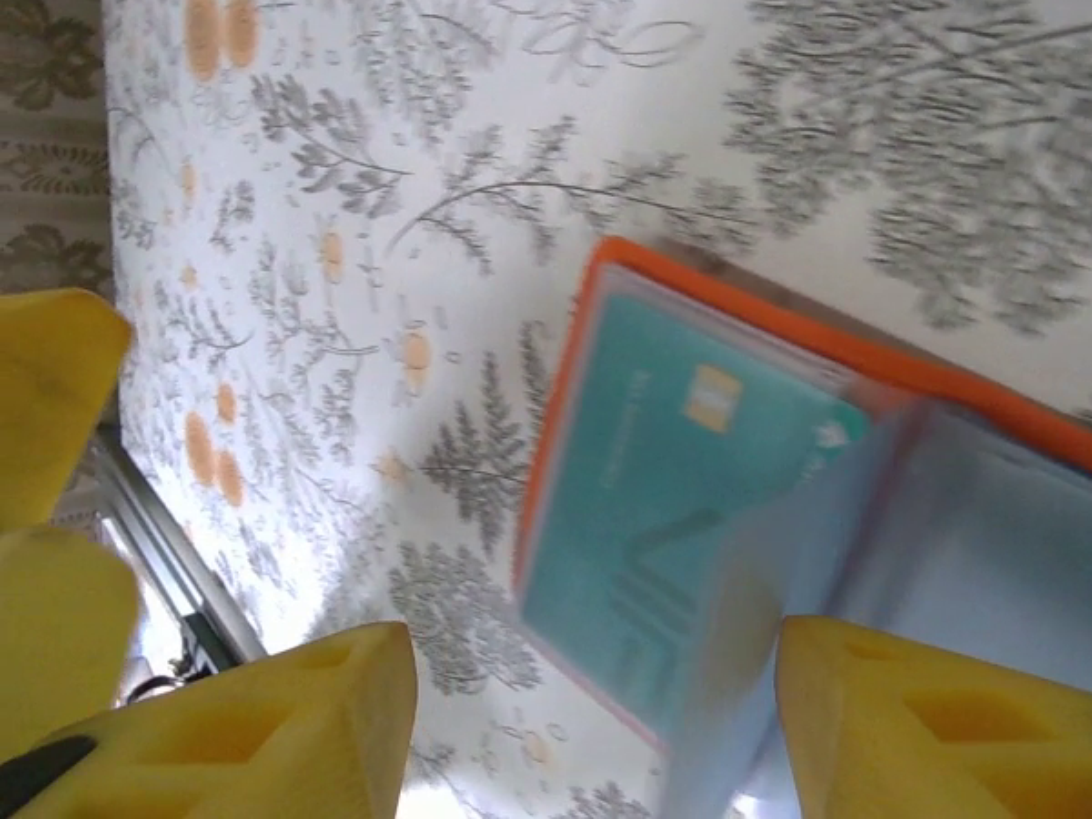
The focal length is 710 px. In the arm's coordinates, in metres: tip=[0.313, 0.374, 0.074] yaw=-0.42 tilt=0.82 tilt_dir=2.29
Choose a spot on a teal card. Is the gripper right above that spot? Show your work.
Teal card: pixel (694, 428)
Spot straight below the gripper: (811, 536)
Gap right in the picture ≈ -0.014 m
Gap up in the picture ≈ 0.022 m
Picture right, in the arm's axes = (cos(yaw), sin(yaw)) = (cos(-0.42), sin(-0.42)) = (0.913, -0.408)
Picture up, in the arm's axes = (-sin(yaw), cos(yaw)) = (0.408, 0.913)
Move = gap right × picture right + gap up × picture up = -0.014 × (0.913, -0.408) + 0.022 × (0.408, 0.913) = (-0.004, 0.026) m
New position = tip + move = (0.313, 0.374) + (-0.004, 0.026) = (0.309, 0.400) m
Length of the move = √((-0.004)² + 0.026²) = 0.026 m
Lined up (within 0.02 m)? 0.026 ≥ 0.02, so no
